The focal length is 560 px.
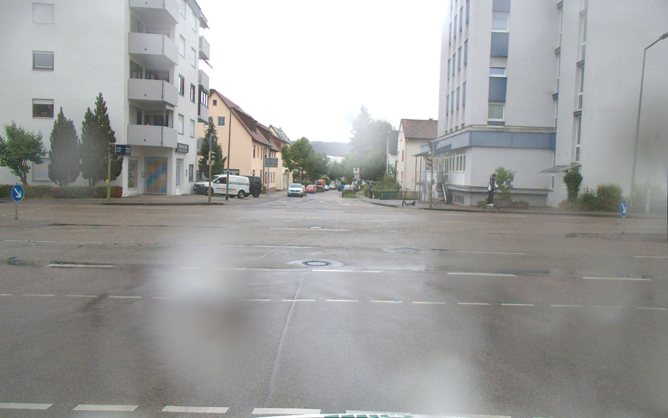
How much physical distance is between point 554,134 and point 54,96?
1246 inches

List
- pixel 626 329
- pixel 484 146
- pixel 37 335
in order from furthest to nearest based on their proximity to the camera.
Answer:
pixel 484 146
pixel 626 329
pixel 37 335

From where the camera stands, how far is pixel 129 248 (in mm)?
15132

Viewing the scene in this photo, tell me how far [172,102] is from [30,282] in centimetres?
2870

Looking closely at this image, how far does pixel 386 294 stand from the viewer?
9630 millimetres

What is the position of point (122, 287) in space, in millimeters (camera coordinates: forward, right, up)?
(10093, -3901, -1404)

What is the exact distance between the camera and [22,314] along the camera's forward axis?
7690mm

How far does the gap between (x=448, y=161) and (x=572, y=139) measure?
1330cm

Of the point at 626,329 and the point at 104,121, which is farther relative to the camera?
the point at 104,121

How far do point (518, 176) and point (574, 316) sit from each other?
30.7 metres

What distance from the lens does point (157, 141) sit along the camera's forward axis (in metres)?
35.8

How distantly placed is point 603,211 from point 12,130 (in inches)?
1307

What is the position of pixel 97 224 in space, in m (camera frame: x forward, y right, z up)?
(20.79, -8.95, -0.67)

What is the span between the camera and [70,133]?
1241 inches

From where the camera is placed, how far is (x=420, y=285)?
417 inches

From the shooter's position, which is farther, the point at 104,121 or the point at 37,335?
the point at 104,121

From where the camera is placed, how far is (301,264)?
12929mm

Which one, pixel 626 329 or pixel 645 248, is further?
pixel 645 248

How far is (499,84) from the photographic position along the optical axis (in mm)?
37052

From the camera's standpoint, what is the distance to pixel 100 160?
3250 centimetres

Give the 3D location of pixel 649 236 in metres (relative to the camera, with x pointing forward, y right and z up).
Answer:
(19.16, 10.58, -1.00)

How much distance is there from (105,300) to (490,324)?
5800mm

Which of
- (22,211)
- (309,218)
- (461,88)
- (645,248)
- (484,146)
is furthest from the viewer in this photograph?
(461,88)
